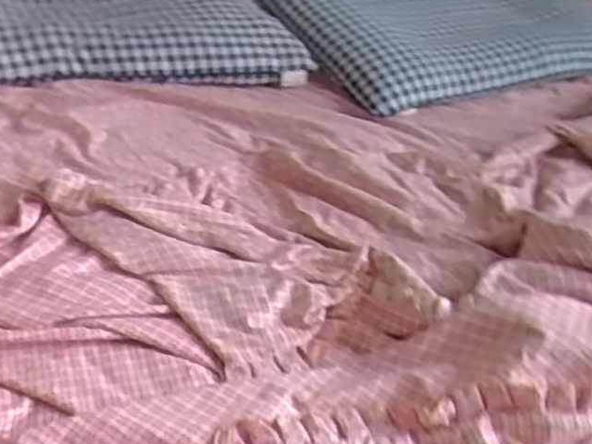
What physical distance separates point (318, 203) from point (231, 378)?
33.9cm

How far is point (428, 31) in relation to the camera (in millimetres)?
1292

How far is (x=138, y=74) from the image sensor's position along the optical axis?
45.68 inches

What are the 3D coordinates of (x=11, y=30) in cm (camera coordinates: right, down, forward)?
(-44.7, -30.1, 108.7)

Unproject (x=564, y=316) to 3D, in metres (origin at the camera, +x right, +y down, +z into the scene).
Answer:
(0.253, 0.089, 0.682)

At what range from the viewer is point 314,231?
2.875 feet

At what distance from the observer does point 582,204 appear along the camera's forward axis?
38.79 inches

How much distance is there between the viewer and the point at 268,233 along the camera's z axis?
0.865m

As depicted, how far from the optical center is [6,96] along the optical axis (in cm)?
104.8

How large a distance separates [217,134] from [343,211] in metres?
0.265

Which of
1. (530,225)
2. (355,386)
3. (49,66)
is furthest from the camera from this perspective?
(49,66)

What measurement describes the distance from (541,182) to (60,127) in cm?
68.2

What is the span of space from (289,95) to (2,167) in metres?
0.513

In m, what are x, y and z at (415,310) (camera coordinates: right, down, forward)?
(0.119, 0.088, 0.712)

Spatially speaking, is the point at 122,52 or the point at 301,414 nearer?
the point at 301,414

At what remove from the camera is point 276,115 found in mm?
1131

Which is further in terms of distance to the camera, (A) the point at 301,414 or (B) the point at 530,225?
(B) the point at 530,225

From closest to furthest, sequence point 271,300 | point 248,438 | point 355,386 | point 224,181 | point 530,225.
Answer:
point 248,438 < point 355,386 < point 271,300 < point 530,225 < point 224,181

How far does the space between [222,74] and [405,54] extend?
0.326 meters

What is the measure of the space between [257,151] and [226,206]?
0.501 feet

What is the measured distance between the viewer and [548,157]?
3.449ft

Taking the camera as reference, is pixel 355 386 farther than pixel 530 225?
No

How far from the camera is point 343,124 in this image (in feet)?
3.756
